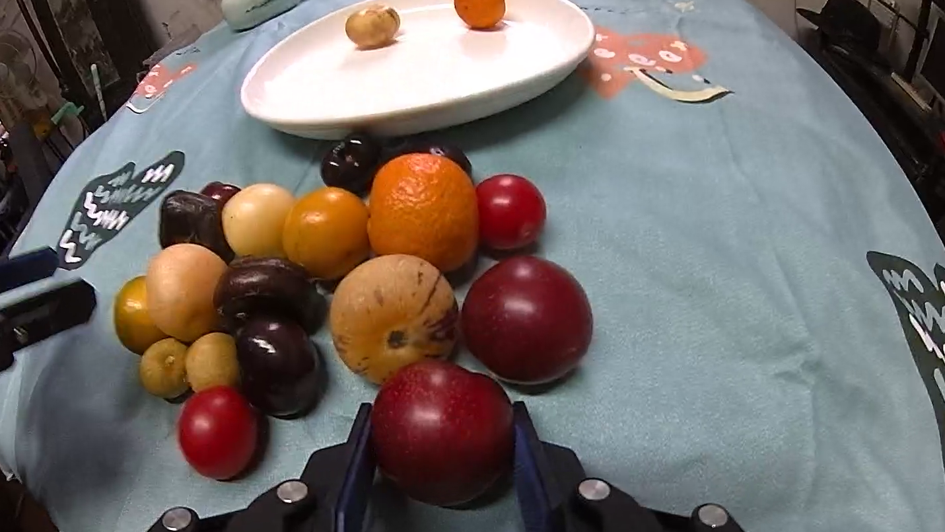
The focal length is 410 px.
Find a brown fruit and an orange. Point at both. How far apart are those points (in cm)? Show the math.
Brown fruit: pixel (393, 310), depth ≈ 11.6 cm
Orange: pixel (422, 200), depth ≈ 13.1 cm
Gap in the image plane ≈ 3.7 cm
Depth gap = 13.1 − 11.6 = 1.5 cm
Distance = √(gap in the image plane² + depth gap²) = √(3.7² + 1.5²) = 4.0 cm
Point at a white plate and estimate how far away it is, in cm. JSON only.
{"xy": [441, 75], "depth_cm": 24.1}
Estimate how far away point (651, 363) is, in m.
0.125
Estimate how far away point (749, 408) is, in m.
0.106
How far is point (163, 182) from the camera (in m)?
0.249
